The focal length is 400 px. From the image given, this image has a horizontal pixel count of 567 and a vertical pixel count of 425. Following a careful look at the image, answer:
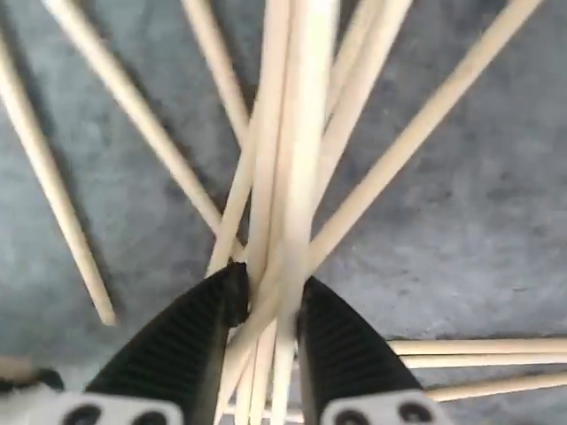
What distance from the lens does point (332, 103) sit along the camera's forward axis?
99 mm

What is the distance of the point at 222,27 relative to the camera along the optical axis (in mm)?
106

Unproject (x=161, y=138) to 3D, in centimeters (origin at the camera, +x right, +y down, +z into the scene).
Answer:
(-3.9, -2.2, 11.9)

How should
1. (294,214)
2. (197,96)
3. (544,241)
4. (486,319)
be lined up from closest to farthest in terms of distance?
(294,214), (197,96), (544,241), (486,319)

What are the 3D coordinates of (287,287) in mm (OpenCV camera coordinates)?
(-1, 19, 104)

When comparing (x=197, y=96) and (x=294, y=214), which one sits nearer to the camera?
(x=294, y=214)

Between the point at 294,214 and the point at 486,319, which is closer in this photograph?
the point at 294,214

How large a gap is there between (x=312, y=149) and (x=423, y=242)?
75 millimetres

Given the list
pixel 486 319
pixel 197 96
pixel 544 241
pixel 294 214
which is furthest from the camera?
pixel 486 319

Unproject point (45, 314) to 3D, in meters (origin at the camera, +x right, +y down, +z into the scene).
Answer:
(-0.098, 0.041, 0.159)

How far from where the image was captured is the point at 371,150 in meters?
0.12

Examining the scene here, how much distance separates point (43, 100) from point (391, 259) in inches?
4.83

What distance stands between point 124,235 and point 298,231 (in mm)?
75

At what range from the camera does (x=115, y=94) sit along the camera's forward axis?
0.11 meters

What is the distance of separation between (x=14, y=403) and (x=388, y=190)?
7.43 inches

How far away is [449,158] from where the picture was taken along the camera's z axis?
12.5cm

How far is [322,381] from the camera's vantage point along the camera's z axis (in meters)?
0.08

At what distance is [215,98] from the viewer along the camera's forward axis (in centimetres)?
11.5

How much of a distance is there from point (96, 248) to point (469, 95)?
0.433ft

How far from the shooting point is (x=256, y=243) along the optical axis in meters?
0.12

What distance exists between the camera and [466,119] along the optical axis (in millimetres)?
119

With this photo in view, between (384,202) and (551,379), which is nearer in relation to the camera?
(384,202)
